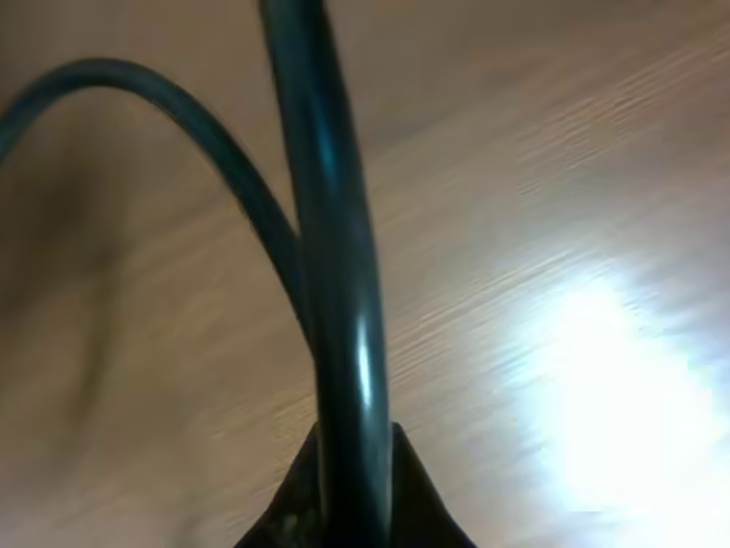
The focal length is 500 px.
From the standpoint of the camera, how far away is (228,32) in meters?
0.189

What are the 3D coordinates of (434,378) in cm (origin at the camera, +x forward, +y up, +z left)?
(21.6, -4.5, -3.0)

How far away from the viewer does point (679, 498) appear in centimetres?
23.9

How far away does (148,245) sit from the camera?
0.639 ft

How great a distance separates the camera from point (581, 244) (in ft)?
0.712

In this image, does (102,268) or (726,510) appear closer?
(102,268)

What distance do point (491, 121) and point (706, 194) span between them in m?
0.107

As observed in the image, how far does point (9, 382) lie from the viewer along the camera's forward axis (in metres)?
0.194

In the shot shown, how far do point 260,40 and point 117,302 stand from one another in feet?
0.385

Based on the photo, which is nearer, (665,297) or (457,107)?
(457,107)

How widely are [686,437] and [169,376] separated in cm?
24.0

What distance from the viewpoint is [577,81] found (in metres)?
0.208

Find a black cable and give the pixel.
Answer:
[326, 229]

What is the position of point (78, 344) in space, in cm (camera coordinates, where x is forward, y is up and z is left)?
(19.6, -2.8, 11.4)

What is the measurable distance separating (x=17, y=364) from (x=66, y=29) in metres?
0.130

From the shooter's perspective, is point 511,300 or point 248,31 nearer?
point 248,31

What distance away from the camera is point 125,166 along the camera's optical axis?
190 mm

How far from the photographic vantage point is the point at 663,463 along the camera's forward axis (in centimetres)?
23.5
